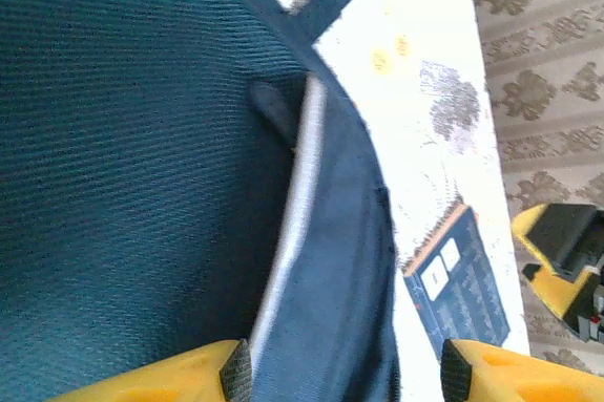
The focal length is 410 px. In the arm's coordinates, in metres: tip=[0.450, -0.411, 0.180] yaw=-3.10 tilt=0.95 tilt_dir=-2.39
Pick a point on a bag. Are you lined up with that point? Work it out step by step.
Bag: at (327, 304)
Where the gripper would land if lowered vertically: (205, 326)
Error right in the image: about 0.049 m
Error up in the image: about 0.003 m
Image right, in the arm's axes = (cos(yaw), sin(yaw)) = (cos(-3.10), sin(-3.10)) = (-0.999, -0.042)
Image up, in the arm's axes = (-sin(yaw), cos(yaw)) = (0.042, -0.999)
Move = error right * image right + error up * image up = 0.049 * (-0.999, -0.042) + 0.003 * (0.042, -0.999) = (-0.049, -0.005) m
Goal = tip + move = (0.450, -0.411) + (-0.049, -0.005) = (0.401, -0.416) m
Distance to move = sqrt((-0.049)^2 + (-0.005)^2) = 0.049 m
Lined up (within 0.02 m)? 0.049 >= 0.02, so no
